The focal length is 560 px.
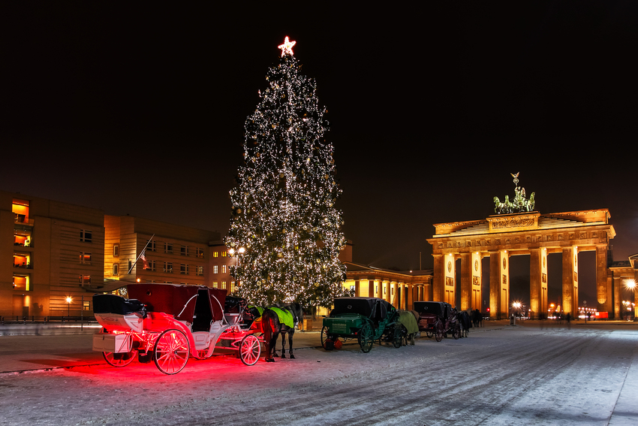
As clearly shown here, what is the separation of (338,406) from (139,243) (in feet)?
196

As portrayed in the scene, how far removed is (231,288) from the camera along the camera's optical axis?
7625 centimetres

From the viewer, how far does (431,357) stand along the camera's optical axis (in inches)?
710

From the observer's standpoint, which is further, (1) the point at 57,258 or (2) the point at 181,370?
(1) the point at 57,258

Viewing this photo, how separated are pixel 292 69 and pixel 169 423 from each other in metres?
24.0

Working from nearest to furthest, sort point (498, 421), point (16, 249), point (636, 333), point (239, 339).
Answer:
1. point (498, 421)
2. point (239, 339)
3. point (636, 333)
4. point (16, 249)

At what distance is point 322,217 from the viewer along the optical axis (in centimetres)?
2908

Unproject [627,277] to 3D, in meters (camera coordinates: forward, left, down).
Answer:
(73.31, -40.10, 8.40)

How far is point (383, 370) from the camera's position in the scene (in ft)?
47.0

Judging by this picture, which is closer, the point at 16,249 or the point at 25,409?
the point at 25,409

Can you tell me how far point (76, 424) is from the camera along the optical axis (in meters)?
7.66

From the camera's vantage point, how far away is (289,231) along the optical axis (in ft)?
92.9

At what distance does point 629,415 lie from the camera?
8516mm

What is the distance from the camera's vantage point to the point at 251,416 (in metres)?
8.32

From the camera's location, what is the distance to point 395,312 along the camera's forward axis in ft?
71.4

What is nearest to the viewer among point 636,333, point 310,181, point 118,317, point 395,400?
point 395,400

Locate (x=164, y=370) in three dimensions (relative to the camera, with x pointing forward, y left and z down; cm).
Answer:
(1251, 344, 348)

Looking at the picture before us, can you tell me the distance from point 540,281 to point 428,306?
5520cm

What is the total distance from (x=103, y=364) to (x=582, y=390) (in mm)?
11129

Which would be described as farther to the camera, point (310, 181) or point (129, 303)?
point (310, 181)

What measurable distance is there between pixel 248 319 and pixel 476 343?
13.0m

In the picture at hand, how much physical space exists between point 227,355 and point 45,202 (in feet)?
146

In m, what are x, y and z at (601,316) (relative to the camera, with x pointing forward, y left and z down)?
(70.06, -35.15, 12.88)
